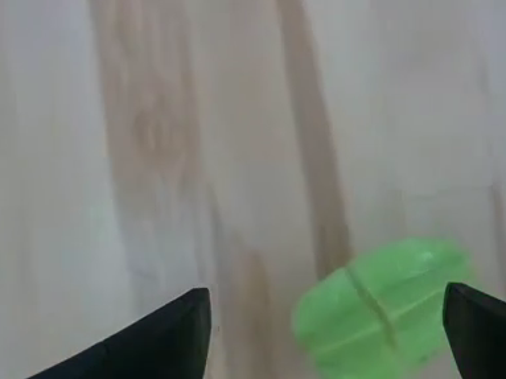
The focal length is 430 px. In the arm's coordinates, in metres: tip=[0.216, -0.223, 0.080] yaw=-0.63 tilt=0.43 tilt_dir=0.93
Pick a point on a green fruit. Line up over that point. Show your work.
Green fruit: pixel (367, 317)
Spot straight below the gripper: (310, 288)
Offset right in the image ≈ 0.021 m
Offset up in the image ≈ -0.010 m
Image right, in the arm's axes = (cos(yaw), sin(yaw)) = (cos(-0.63), sin(-0.63)) = (0.808, -0.589)
Image up, in the arm's axes = (-sin(yaw), cos(yaw)) = (0.589, 0.808)
Move = offset right * image right + offset up * image up = 0.021 * (0.808, -0.589) + (-0.010) * (0.589, 0.808) = (0.011, -0.020) m
New position = tip + move = (0.216, -0.223) + (0.011, -0.020) = (0.227, -0.243) m
Length of the move = sqrt(0.011^2 + (-0.020)^2) = 0.023 m
Lined up to begin with (within 0.02 m)? 0.023 >= 0.02, so no
